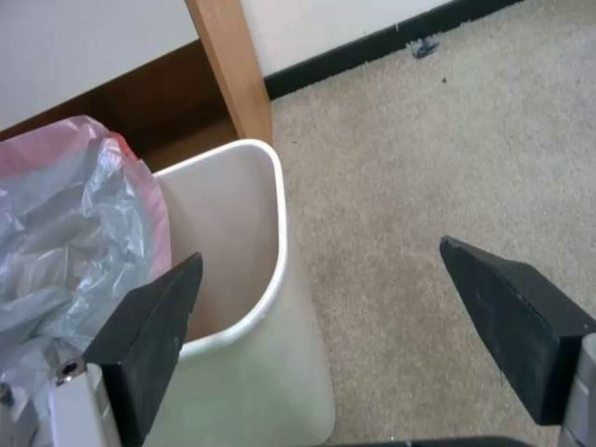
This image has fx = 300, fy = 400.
(1) Quick one: depth of the surface at (287, 288)? Give it in mm.
Solution: approx. 214 mm
(2) I need to know which of the surface at (437, 207) and the surface at (416, 385) is farther from the camera.
Solution: the surface at (437, 207)
(3) From the camera, how far is the surface at (287, 141)? Give it in mm.
Solution: approx. 732 mm
